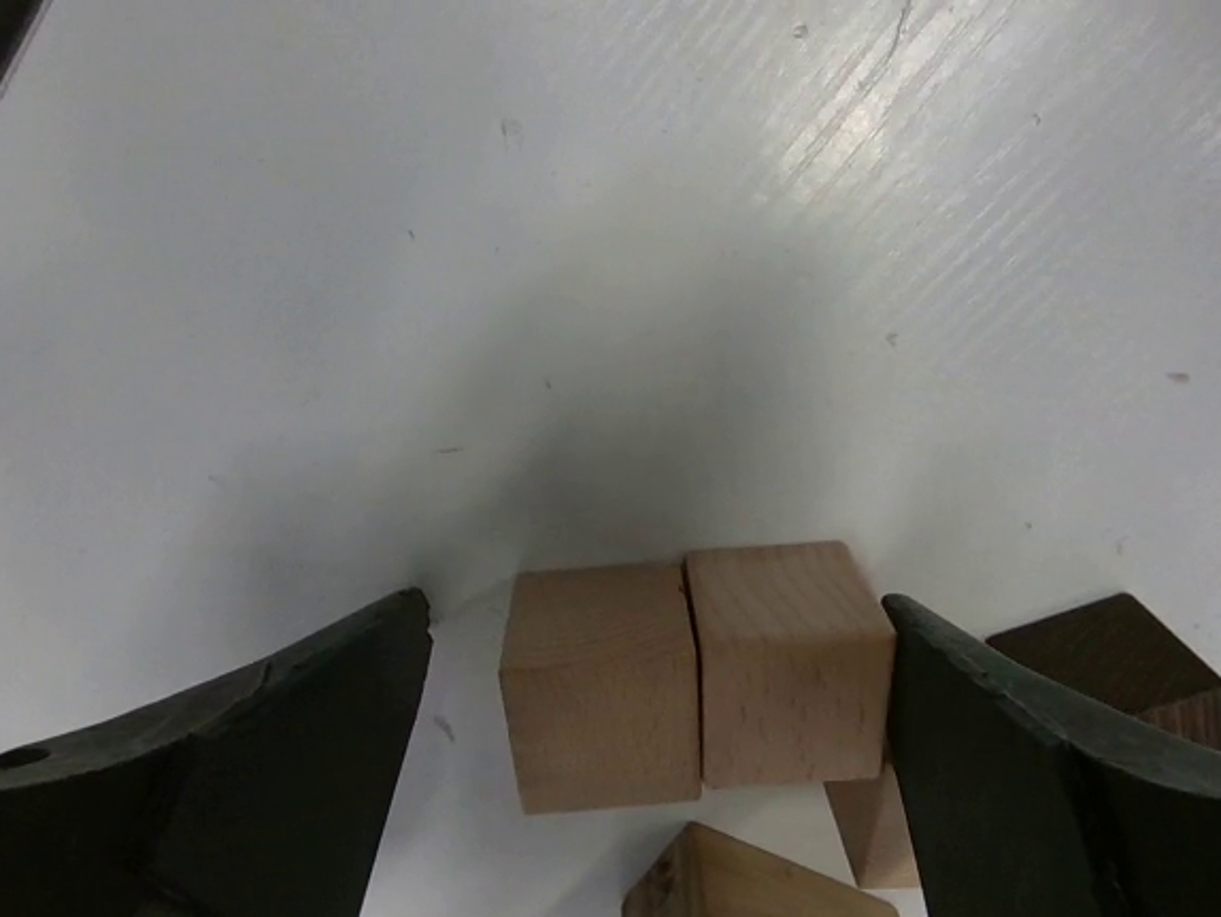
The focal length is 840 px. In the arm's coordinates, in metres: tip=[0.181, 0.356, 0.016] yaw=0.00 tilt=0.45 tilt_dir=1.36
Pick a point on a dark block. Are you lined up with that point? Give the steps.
Dark block: pixel (1109, 647)
Spot straight below the gripper: (648, 609)
Error right in the picture ≈ 0.085 m
Error up in the picture ≈ -0.009 m
Picture right, in the arm's axes = (cos(yaw), sin(yaw)) = (cos(0.00), sin(0.00)) = (1.000, 0.000)
Picture up, in the arm's axes = (-sin(yaw), cos(yaw)) = (0.000, 1.000)
Move = error right × picture right + error up × picture up = 0.085 × (1.000, 0.000) + (-0.009) × (0.000, 1.000) = (0.085, -0.009) m
New position = tip + move = (0.181, 0.356) + (0.085, -0.009) = (0.266, 0.347) m
Length of the move = √(0.085² + (-0.009)²) = 0.085 m
Lined up (within 0.02 m)? 0.085 ≥ 0.02, so no
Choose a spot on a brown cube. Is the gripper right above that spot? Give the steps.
Brown cube: pixel (598, 654)
Spot straight below the gripper: (648, 609)
Error right in the picture ≈ -0.008 m
Error up in the picture ≈ 0.007 m (as if seen from straight overhead; perspective puts the point's pixel below the landing spot)
Picture right, in the arm's axes = (cos(yaw), sin(yaw)) = (cos(0.00), sin(0.00)) = (1.000, 0.000)
Picture up, in the arm's axes = (-sin(yaw), cos(yaw)) = (0.000, 1.000)
Move = error right × picture right + error up × picture up = -0.008 × (1.000, 0.000) + 0.007 × (0.000, 1.000) = (-0.008, 0.007) m
New position = tip + move = (0.181, 0.356) + (-0.008, 0.007) = (0.173, 0.363) m
Length of the move = √((-0.008)² + 0.007²) = 0.011 m
Lined up (within 0.02 m)? 0.011 < 0.02, so yes
